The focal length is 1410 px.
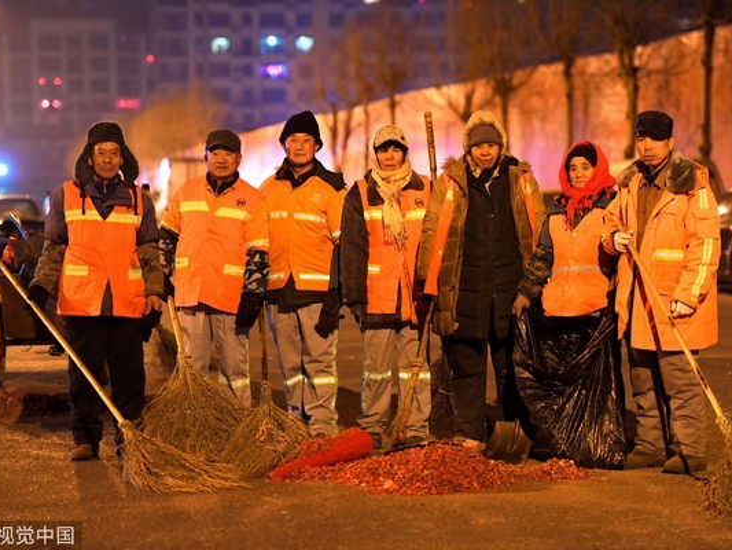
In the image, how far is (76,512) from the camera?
712cm

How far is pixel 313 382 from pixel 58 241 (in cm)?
187

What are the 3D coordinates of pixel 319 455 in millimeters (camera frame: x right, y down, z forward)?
(-269, 1039, 8112)

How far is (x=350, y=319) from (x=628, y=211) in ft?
36.8

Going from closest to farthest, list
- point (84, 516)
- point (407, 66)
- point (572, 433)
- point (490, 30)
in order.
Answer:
point (84, 516) → point (572, 433) → point (490, 30) → point (407, 66)

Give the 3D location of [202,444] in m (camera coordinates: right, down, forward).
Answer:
(-0.97, 1.00, 8.35)

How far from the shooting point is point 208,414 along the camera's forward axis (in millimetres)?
8492

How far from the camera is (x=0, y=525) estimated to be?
684cm

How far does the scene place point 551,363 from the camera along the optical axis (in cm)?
869

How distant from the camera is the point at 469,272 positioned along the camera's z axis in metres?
8.85

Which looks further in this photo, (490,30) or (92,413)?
(490,30)

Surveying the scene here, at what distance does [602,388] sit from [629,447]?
2.11 ft

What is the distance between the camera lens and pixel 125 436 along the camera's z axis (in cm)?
790

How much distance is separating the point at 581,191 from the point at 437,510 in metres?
2.50

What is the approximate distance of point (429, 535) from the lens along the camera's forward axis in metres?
6.55

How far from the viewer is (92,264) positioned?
8.68 meters

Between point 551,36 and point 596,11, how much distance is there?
5724 millimetres

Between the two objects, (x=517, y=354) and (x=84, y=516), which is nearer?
(x=84, y=516)

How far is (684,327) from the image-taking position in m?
8.22

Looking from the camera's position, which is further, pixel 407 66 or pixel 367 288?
pixel 407 66

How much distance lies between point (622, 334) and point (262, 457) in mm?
2301

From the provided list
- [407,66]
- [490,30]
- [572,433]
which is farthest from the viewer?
[407,66]

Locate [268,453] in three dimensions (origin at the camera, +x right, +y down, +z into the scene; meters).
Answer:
(-0.56, 1.03, 8.16)
